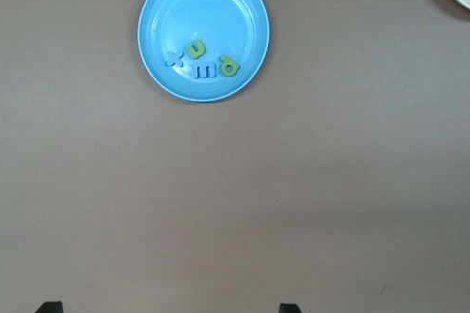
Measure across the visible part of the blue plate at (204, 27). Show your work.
Real size ≈ 19.8 cm
Edges: (138, 32), (269, 32)
Size in pixels = 269 - 138 = 131 px
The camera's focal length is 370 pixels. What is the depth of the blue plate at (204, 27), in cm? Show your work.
Distance = focal length · real size / size in pixels = 370 · 19.8 / 131 = 55.9 cm
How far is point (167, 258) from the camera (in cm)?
63.9
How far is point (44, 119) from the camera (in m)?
0.607
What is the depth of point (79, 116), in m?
0.604
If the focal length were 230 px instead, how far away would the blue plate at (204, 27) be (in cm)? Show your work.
Distance = focal length · real size / size in pixels = 230 · 19.8 / 131 = 34.8 cm
